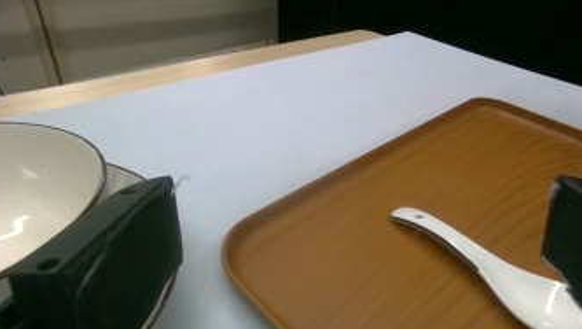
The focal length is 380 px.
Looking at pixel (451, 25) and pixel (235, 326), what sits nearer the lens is pixel (235, 326).
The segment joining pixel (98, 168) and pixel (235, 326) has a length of 9.7 cm.
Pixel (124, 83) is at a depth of 45.7 cm.
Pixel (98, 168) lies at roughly 17.4 cm from the camera.
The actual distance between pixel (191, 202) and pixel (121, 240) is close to 20.2 cm.
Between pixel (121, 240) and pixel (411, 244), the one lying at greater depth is pixel (411, 244).
